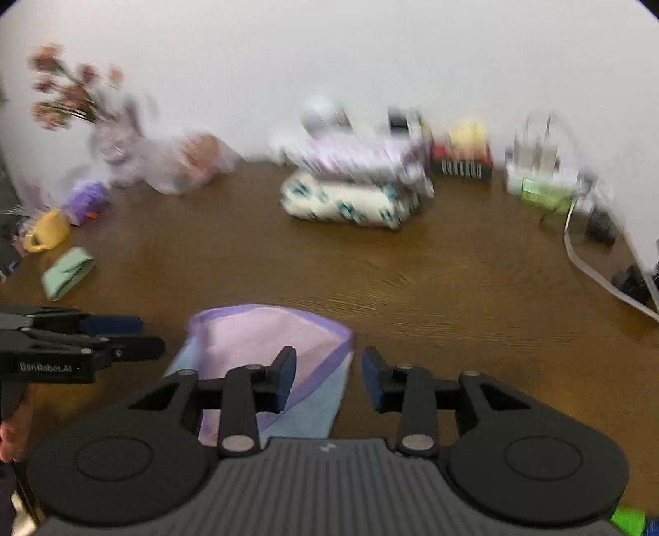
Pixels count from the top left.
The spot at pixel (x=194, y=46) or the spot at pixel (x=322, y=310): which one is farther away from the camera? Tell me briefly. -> The spot at pixel (x=194, y=46).
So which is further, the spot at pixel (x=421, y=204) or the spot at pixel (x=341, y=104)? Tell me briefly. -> The spot at pixel (x=341, y=104) is more distant.
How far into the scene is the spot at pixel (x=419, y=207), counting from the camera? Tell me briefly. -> Depth: 40.9cm.
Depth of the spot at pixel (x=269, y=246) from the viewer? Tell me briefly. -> Approximately 38.7cm.
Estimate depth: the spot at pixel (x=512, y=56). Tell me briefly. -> 35.6cm, roughly.
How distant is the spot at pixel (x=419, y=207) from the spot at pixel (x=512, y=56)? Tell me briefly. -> Somewhere around 35.2cm.
